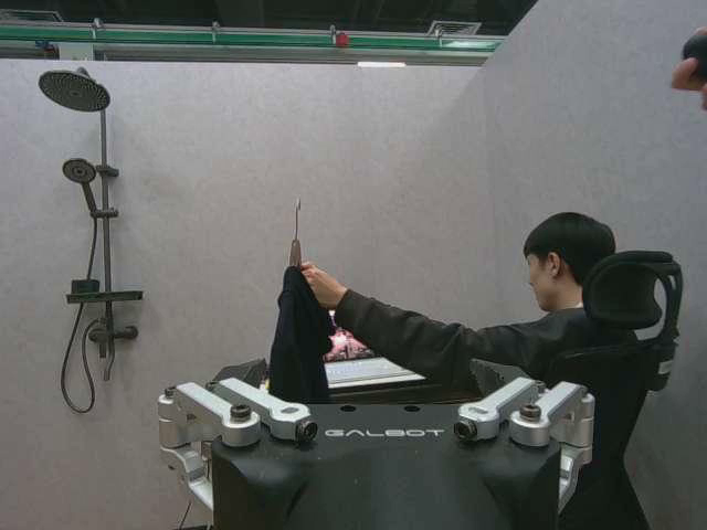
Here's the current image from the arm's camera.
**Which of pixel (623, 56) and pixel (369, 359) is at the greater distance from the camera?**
pixel (369, 359)

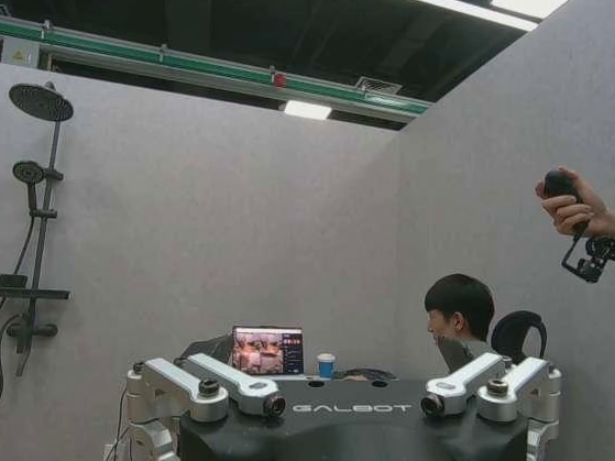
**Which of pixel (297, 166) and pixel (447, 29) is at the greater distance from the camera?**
pixel (447, 29)

